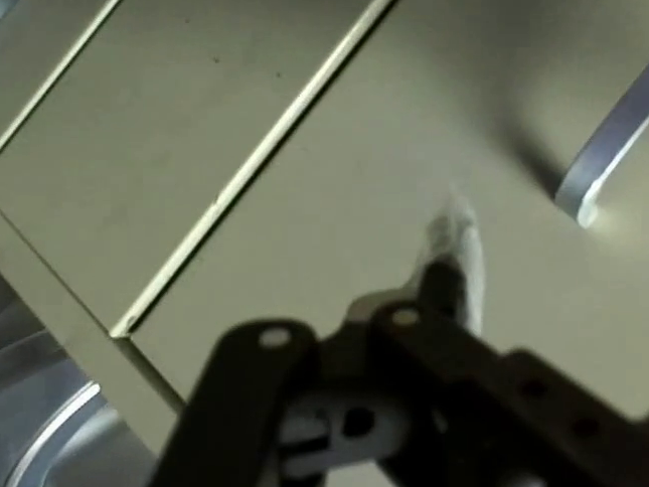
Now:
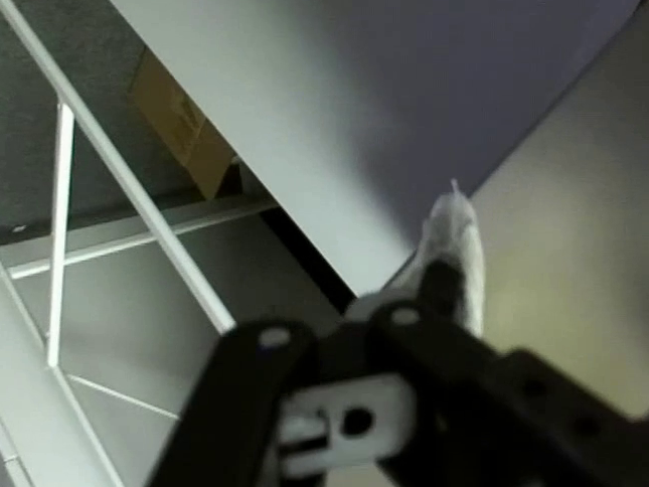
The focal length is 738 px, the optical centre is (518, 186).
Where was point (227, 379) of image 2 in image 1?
on the gripper
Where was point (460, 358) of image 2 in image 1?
on the gripper
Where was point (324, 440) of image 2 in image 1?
on the gripper
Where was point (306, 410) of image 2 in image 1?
on the gripper
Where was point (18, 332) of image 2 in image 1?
out of view
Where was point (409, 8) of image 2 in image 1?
out of view
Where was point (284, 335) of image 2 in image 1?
on the gripper
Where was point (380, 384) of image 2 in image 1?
on the gripper
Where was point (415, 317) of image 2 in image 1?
on the gripper
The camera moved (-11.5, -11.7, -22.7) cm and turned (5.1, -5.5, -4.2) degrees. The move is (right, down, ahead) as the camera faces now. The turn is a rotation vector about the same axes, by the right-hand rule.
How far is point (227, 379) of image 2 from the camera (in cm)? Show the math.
Same point in image 1: it moves with the camera, so can't triangulate
Depth ~ 9.8 cm
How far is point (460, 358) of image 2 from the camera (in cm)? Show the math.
Same point in image 1: it moves with the camera, so can't triangulate
Depth ~ 10.2 cm
